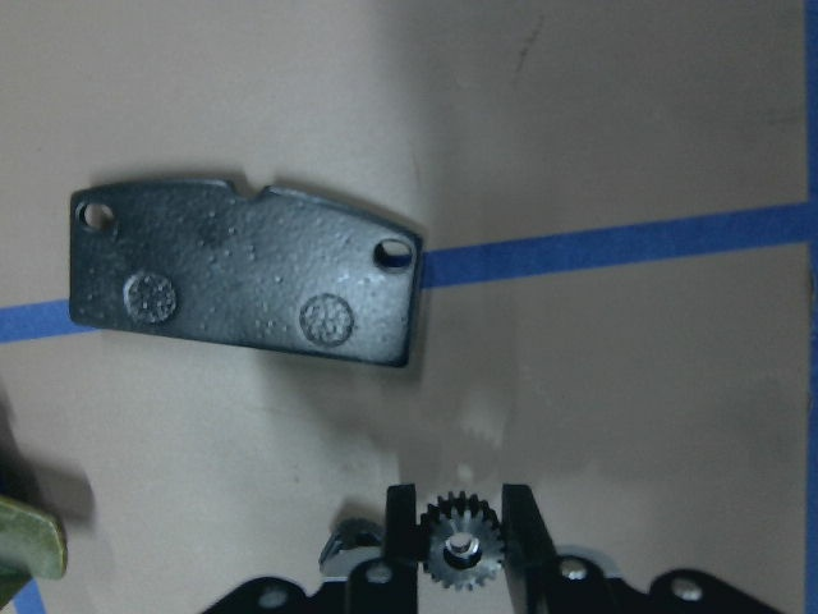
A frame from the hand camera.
How far away does the bearing gear at pixel [462, 525] sit from the point where this was shot? Report lengths in cm. Round it.
=> 15
